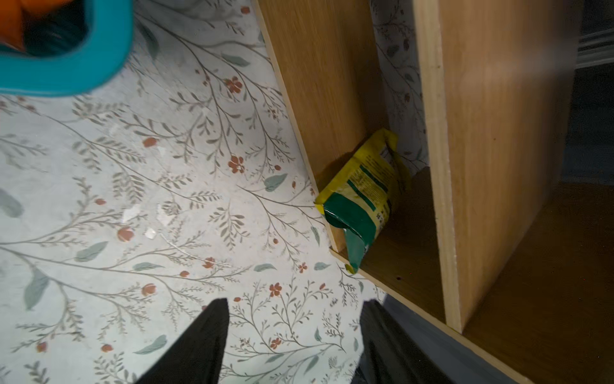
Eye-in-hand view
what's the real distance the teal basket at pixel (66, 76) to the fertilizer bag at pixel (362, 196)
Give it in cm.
25.0
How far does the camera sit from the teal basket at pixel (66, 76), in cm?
8.6
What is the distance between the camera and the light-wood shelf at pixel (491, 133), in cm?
14.7
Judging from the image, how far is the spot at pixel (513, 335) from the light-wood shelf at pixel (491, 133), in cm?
14.8
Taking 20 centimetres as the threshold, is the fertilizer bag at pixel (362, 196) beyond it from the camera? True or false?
True.
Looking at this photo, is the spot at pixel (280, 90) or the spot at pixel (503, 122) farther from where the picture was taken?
spot at pixel (280, 90)
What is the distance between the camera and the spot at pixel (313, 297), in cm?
32.6
